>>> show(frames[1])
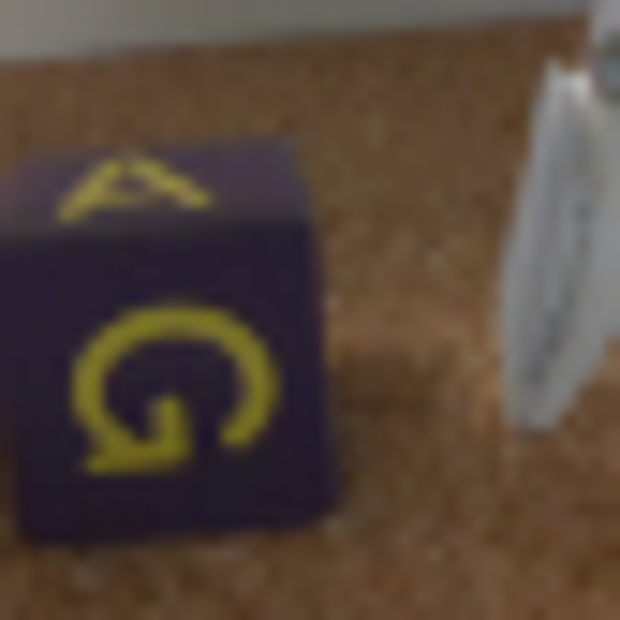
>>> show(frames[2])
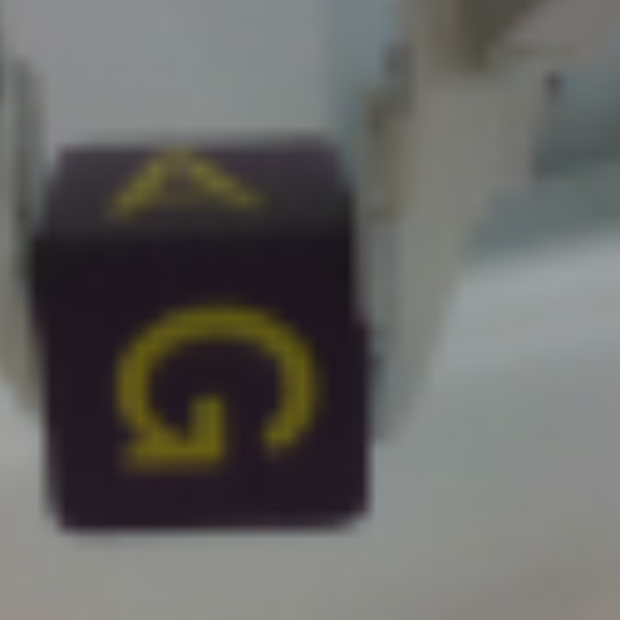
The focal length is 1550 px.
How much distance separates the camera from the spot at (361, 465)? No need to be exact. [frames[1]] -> Approx. 18 cm
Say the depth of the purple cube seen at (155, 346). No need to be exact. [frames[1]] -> Approx. 16 cm
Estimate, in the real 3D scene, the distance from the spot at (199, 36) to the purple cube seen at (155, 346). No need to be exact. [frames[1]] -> Approx. 24 cm
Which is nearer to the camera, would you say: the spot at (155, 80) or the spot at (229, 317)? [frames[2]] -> The spot at (229, 317)
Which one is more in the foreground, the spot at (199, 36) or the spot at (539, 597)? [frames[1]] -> The spot at (539, 597)
